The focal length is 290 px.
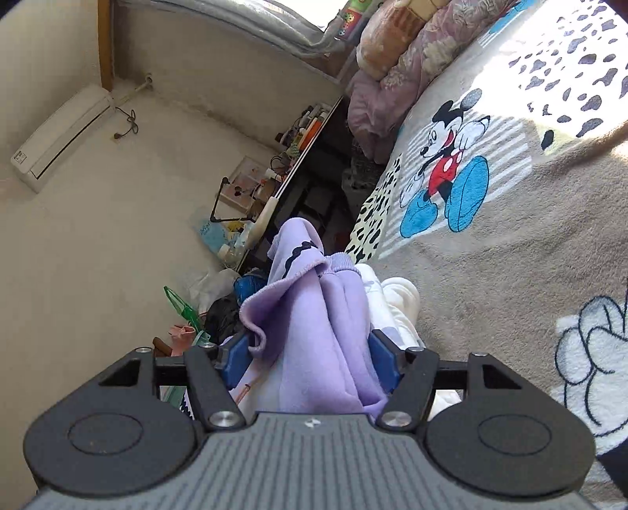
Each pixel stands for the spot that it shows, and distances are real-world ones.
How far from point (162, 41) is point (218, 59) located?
44.3 centimetres

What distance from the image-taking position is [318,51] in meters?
1.065

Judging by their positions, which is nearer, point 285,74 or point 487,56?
point 487,56

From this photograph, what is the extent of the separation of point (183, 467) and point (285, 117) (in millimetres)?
1824

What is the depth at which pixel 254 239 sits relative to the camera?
41.73 inches

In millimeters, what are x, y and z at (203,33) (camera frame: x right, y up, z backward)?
(-590, 1303, -1181)

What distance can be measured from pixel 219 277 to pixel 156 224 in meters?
0.577

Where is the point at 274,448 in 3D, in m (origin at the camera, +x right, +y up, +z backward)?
(-0.007, -0.036, -0.049)

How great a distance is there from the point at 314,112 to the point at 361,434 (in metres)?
1.546

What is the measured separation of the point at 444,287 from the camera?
11.55 inches

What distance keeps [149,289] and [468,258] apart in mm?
1441

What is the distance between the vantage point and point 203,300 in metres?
1.102

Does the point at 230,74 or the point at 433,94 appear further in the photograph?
the point at 230,74

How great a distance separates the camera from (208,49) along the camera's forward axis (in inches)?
50.16

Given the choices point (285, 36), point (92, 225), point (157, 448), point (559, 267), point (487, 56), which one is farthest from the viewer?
point (92, 225)

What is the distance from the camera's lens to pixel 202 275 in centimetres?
120.9

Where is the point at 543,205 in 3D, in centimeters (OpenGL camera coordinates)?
(21.6, 5.6, -20.1)

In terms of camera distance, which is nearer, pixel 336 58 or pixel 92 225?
pixel 336 58

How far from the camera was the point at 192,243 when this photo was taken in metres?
1.465

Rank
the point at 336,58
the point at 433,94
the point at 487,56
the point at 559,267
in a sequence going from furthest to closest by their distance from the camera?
the point at 336,58
the point at 433,94
the point at 487,56
the point at 559,267

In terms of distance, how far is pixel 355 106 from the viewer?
3.473 ft

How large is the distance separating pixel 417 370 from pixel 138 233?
1.625 metres

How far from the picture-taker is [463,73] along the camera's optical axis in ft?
1.662
